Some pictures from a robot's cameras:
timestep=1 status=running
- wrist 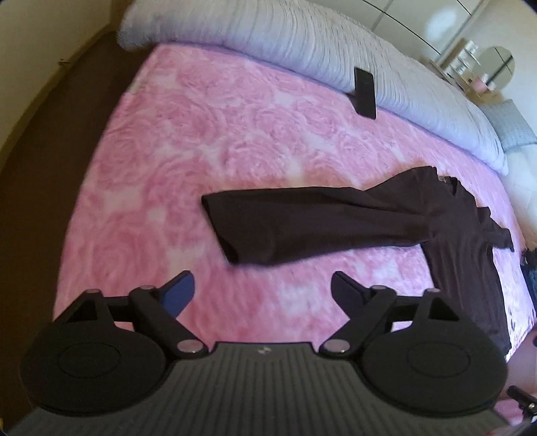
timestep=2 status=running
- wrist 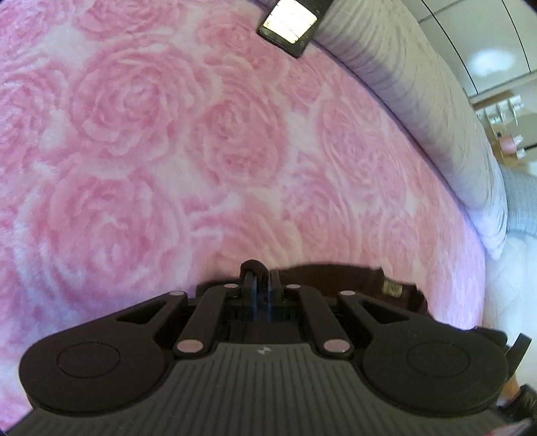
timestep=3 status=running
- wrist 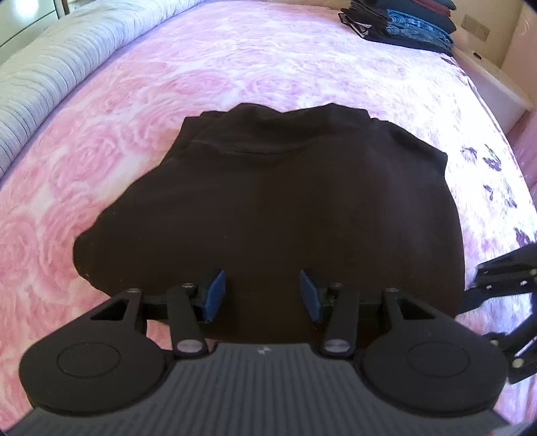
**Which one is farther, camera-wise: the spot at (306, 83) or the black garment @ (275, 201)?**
the spot at (306, 83)

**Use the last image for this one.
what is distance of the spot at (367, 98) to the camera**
32.8 centimetres

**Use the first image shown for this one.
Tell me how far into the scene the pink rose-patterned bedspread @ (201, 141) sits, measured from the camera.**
37.7 centimetres

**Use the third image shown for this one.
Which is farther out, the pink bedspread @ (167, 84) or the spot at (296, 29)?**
the spot at (296, 29)

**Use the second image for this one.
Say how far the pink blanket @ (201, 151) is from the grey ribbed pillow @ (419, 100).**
46.3 centimetres

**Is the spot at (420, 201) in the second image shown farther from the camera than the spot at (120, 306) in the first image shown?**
yes

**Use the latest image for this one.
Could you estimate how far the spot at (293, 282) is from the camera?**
15.3 centimetres

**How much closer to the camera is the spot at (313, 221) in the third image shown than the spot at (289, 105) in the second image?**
9.6 centimetres

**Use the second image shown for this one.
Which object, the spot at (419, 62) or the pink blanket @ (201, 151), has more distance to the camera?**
the spot at (419, 62)

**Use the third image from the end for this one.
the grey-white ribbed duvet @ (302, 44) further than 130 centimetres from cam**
no

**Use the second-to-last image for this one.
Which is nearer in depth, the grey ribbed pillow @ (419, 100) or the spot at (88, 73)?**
the spot at (88, 73)

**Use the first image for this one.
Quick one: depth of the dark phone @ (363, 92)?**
64.4 centimetres

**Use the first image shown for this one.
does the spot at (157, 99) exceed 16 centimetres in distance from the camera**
yes

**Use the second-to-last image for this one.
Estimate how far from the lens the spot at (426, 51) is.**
40.2 centimetres

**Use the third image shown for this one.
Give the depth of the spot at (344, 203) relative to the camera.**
16.9 centimetres

